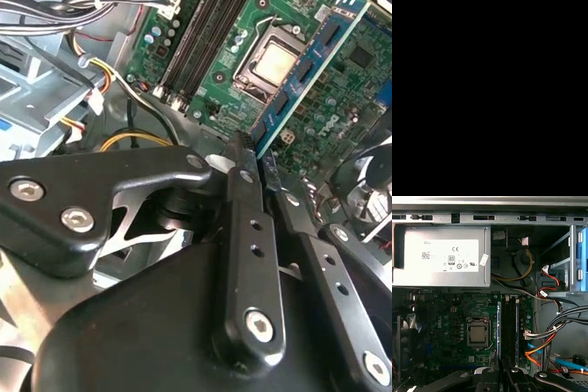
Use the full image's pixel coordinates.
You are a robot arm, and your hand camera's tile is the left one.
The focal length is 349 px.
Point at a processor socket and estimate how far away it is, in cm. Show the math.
Location: (270, 58)
Opposite edges: (247, 93), (290, 26)
Size in pixels = sqrt((290 - 247)**2 + (93 - 26)**2) = 80 px
Real size ~ 7.0 cm
Distance from the camera = focal length * real size / size in pixels = 349 * 7.0 / 80 = 30.5 cm
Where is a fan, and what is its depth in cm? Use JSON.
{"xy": [389, 164], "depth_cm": 26.5}
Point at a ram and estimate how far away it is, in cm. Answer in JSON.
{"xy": [311, 58], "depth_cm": 14.9}
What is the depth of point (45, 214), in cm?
7.2
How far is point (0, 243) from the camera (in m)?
0.07
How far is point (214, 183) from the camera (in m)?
0.12
